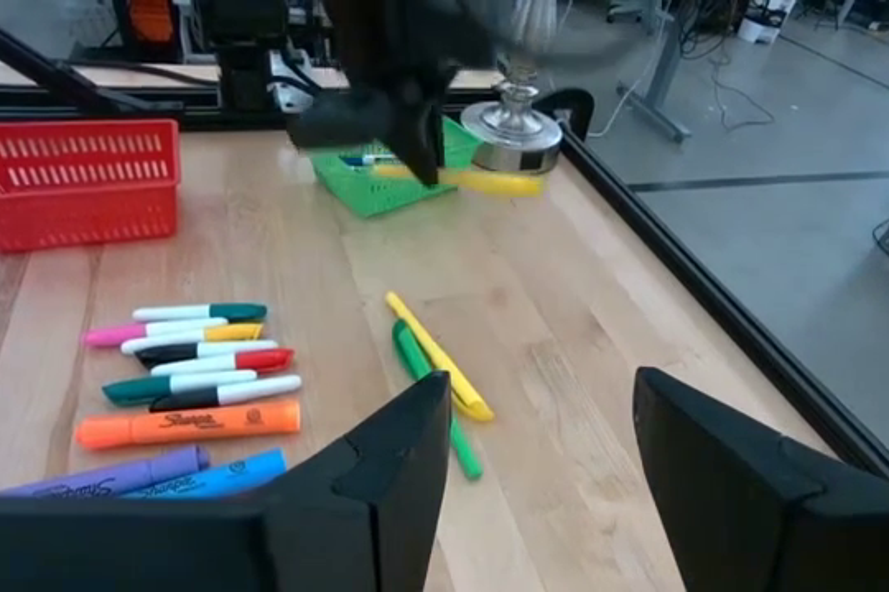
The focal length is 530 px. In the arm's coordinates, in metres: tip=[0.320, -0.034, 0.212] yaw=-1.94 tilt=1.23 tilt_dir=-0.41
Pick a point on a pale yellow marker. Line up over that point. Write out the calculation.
Pale yellow marker: pixel (471, 403)
Spot straight below the gripper: below the image
Gap right in the image: about 0.002 m
Gap up in the image: about 0.156 m
Image right, in the arm's axes = (cos(yaw), sin(yaw)) = (cos(-1.94), sin(-1.94)) = (-0.361, -0.933)
Image up, in the arm's axes = (-sin(yaw), cos(yaw)) = (0.933, -0.361)
Move = gap right * image right + gap up * image up = 0.002 * (-0.361, -0.933) + 0.156 * (0.933, -0.361) = (0.145, -0.058) m
Target = tip + move = (0.320, -0.034) + (0.145, -0.058) = (0.465, -0.092) m
Length of the move = sqrt(0.145^2 + (-0.058)^2) = 0.156 m
Lined up before the move (within 0.02 m)? 0.156 >= 0.02, so no
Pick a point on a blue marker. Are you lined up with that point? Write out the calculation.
Blue marker: pixel (251, 471)
Spot straight below the gripper: below the image
Gap right in the image: about -0.121 m
Gap up in the image: about 0.091 m
Image right, in the arm's axes = (cos(yaw), sin(yaw)) = (cos(-1.94), sin(-1.94)) = (-0.361, -0.933)
Image up, in the arm's axes = (-sin(yaw), cos(yaw)) = (0.933, -0.361)
Move = gap right * image right + gap up * image up = -0.121 * (-0.361, -0.933) + 0.091 * (0.933, -0.361) = (0.129, 0.080) m
Target = tip + move = (0.320, -0.034) + (0.129, 0.080) = (0.449, 0.046) m
Length of the move = sqrt(0.129^2 + 0.080^2) = 0.152 m
Lined up (within 0.02 m)? 0.152 >= 0.02, so no
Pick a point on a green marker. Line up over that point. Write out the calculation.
Green marker: pixel (409, 351)
Spot straight below the gripper: below the image
Gap right in the image: about -0.044 m
Gap up in the image: about 0.195 m
Image right, in the arm's axes = (cos(yaw), sin(yaw)) = (cos(-1.94), sin(-1.94)) = (-0.361, -0.933)
Image up, in the arm's axes = (-sin(yaw), cos(yaw)) = (0.933, -0.361)
Move = gap right * image right + gap up * image up = -0.044 * (-0.361, -0.933) + 0.195 * (0.933, -0.361) = (0.198, -0.029) m
Target = tip + move = (0.320, -0.034) + (0.198, -0.029) = (0.518, -0.063) m
Length of the move = sqrt(0.198^2 + (-0.029)^2) = 0.200 m
Lined up before the move (within 0.02 m)? 0.200 >= 0.02, so no
